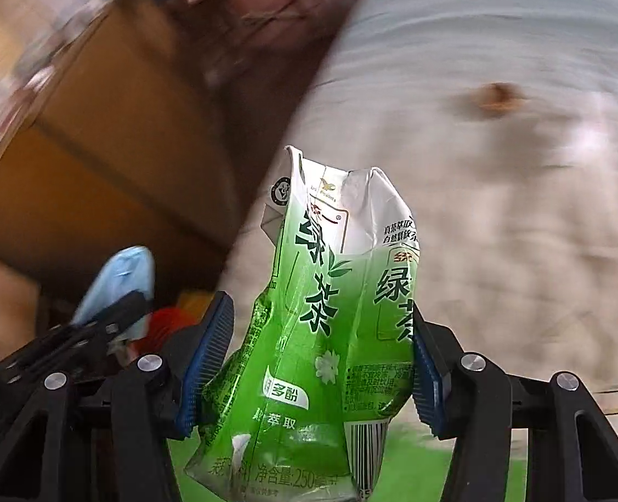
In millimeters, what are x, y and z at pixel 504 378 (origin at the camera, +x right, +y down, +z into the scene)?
(48, 33, 69)

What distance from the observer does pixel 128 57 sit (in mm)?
759

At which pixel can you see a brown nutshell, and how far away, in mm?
(495, 100), 208 mm

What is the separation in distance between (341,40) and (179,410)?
399 millimetres

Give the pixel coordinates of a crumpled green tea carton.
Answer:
(328, 332)

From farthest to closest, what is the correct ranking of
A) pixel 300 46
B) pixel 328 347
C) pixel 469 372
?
1. pixel 300 46
2. pixel 328 347
3. pixel 469 372

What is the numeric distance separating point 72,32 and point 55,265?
700 millimetres

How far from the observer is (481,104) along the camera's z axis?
220mm

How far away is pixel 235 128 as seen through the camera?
125.3cm

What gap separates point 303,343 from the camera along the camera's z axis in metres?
0.098

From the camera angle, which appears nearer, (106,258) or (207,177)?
(106,258)

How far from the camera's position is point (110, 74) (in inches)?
25.74

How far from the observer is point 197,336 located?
0.090 metres

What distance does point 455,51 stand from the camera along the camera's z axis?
0.249 metres

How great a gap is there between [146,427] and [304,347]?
5.2 cm

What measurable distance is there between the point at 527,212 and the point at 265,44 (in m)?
1.643

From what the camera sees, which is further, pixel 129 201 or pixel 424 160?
pixel 129 201

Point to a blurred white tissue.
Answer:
[586,135]

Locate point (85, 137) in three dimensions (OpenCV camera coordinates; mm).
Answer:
(-425, -200, 508)

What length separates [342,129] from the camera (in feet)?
0.910

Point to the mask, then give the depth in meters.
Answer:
(117,286), 0.187 meters
